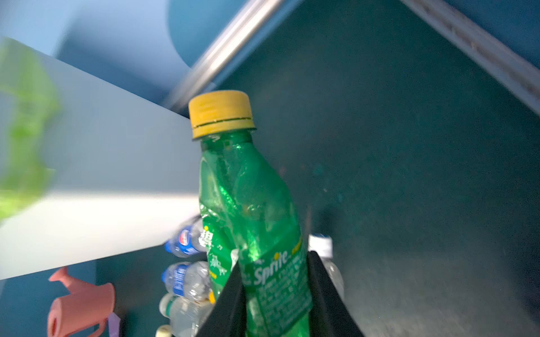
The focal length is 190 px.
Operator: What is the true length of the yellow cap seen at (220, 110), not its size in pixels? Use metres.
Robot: About 0.028 metres.
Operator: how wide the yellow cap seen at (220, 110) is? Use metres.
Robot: About 0.017 metres.
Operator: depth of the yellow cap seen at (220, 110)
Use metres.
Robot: About 0.083 metres.
